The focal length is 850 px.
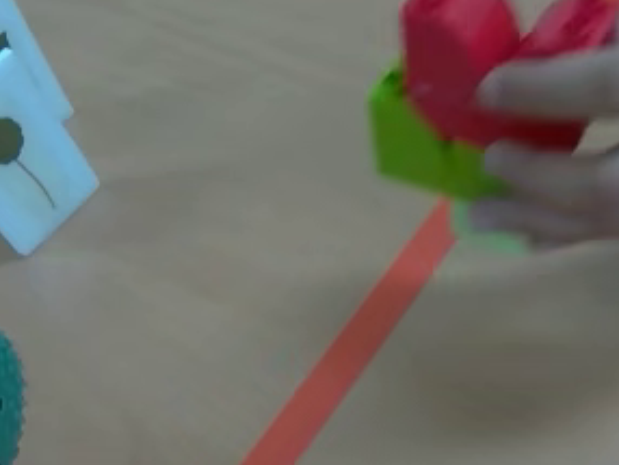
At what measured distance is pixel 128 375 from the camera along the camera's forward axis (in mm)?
395

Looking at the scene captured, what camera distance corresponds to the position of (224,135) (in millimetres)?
496

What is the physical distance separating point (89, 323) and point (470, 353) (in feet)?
0.600

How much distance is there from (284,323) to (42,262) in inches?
5.48

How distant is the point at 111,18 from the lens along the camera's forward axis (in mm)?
599

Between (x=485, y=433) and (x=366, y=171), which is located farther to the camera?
(x=366, y=171)

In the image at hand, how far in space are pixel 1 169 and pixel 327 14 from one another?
22.7 cm

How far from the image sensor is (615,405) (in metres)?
0.330

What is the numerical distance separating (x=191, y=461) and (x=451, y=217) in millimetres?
170

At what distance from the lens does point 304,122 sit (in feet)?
1.609

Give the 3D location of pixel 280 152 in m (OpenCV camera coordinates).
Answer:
(-0.014, -0.042, 0.477)

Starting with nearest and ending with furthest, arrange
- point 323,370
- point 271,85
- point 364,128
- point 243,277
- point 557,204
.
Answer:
point 557,204
point 323,370
point 243,277
point 364,128
point 271,85

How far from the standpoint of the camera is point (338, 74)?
20.18 inches

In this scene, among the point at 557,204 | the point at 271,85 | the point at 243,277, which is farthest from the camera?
the point at 271,85

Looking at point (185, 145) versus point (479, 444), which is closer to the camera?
point (479, 444)

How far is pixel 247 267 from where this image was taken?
0.425m

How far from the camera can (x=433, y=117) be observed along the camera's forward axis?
302 millimetres

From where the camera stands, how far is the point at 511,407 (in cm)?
34.0

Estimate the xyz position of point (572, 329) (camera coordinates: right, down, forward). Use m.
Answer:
(0.115, 0.042, 0.359)

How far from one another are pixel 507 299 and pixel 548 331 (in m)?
0.026

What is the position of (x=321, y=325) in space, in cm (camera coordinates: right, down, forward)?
(0.6, 4.3, 39.1)

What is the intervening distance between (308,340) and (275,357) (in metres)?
0.016
